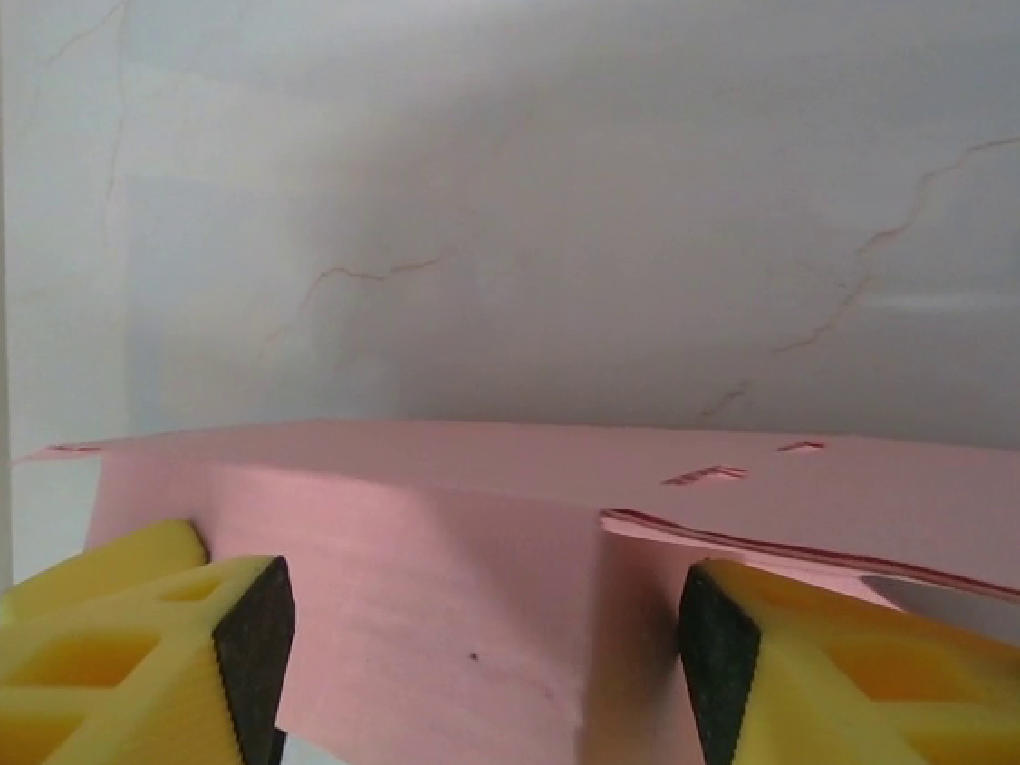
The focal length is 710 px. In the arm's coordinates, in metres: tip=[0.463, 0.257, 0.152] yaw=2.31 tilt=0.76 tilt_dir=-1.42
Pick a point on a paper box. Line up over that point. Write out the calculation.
Paper box: pixel (486, 570)
Spot straight below the gripper: (486, 590)
Gap right in the picture ≈ 0.002 m
Gap up in the picture ≈ 0.004 m
Picture right, in the arm's axes = (cos(yaw), sin(yaw)) = (cos(2.31), sin(2.31)) = (-0.674, 0.739)
Picture up, in the arm's axes = (-sin(yaw), cos(yaw)) = (-0.739, -0.674)
Move = gap right * picture right + gap up * picture up = 0.002 * (-0.674, 0.739) + 0.004 * (-0.739, -0.674) = (-0.004, -0.001) m
Target = tip + move = (0.463, 0.257) + (-0.004, -0.001) = (0.459, 0.256) m
Length of the move = sqrt((-0.004)^2 + (-0.001)^2) = 0.004 m
Lined up before the move (within 0.02 m)? 0.004 < 0.02, so yes
